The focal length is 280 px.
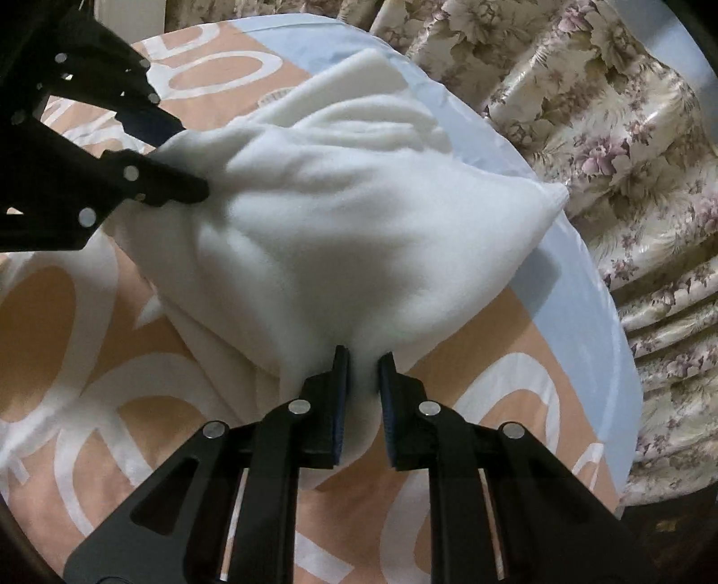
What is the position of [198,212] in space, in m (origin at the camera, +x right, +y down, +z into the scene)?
(-0.077, -0.035, 0.113)

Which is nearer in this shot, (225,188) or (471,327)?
(225,188)

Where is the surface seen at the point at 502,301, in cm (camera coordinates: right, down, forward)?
(11.7, 1.2, 20.5)

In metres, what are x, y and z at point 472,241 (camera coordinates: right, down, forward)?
(0.054, -0.022, 0.123)

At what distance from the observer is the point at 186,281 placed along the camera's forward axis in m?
0.110

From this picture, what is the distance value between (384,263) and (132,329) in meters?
0.130

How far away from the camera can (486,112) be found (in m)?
0.476

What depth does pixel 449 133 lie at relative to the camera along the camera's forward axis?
27.7 cm

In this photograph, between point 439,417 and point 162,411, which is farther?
point 162,411

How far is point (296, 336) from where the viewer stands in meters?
0.110

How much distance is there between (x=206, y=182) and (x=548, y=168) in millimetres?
633

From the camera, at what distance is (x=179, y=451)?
5.0 cm

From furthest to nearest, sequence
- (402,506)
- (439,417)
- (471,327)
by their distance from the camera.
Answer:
(471,327) > (402,506) > (439,417)

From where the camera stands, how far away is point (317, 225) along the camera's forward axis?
0.113 m

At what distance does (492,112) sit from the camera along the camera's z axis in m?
0.462

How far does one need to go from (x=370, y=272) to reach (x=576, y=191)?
52.8 centimetres

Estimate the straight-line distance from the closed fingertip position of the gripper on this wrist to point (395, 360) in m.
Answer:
0.022

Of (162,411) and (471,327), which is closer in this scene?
(162,411)

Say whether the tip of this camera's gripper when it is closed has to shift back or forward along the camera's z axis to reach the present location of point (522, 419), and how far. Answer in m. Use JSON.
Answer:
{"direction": "forward", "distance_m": 0.041}

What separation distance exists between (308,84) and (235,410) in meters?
0.186

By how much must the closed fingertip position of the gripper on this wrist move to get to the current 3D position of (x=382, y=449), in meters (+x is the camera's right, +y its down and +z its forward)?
(0.011, 0.051, 0.001)

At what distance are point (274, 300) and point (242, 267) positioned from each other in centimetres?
2.0

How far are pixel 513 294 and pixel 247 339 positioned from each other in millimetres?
209

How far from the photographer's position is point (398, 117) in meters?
0.157

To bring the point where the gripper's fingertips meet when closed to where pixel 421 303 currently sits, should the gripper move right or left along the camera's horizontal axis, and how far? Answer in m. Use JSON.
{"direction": "right", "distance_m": 0.025}

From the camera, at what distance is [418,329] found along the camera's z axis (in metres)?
0.112

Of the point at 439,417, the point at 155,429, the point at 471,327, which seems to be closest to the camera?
the point at 439,417
